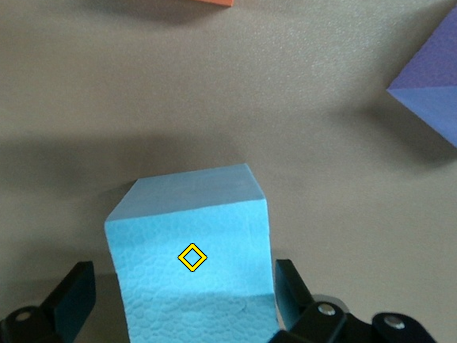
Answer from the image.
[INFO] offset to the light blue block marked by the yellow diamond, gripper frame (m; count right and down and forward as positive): (0.01, -0.03, -0.05)
